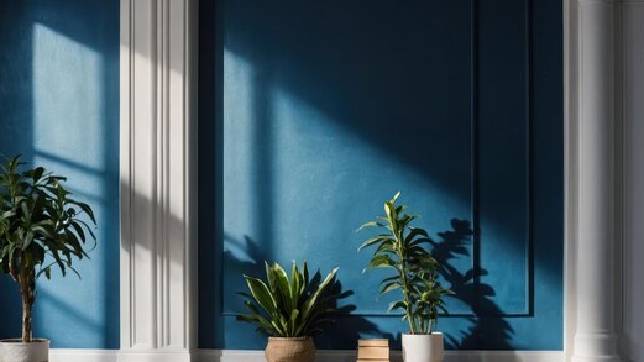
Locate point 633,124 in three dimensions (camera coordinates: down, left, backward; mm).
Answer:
(-357, -1955, -7104)

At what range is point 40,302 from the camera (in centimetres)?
722

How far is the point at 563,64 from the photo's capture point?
714 cm

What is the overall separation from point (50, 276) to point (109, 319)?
47cm

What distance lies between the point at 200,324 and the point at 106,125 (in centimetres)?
141

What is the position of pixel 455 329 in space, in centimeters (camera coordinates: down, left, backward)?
(93, -84, -707)

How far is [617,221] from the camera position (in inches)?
279

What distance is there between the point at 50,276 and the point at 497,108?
9.83ft

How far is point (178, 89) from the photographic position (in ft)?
23.2

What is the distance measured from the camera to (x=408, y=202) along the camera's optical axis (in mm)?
7114

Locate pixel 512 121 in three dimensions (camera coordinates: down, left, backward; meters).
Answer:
(-0.37, -1.20, -7.12)

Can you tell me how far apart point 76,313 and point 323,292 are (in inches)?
62.9

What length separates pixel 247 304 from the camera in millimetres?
7025

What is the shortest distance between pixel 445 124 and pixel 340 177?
74 centimetres

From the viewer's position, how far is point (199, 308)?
7182mm

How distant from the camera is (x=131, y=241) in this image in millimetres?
7068

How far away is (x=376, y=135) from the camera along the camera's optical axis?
281 inches

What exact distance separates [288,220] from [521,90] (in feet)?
5.51
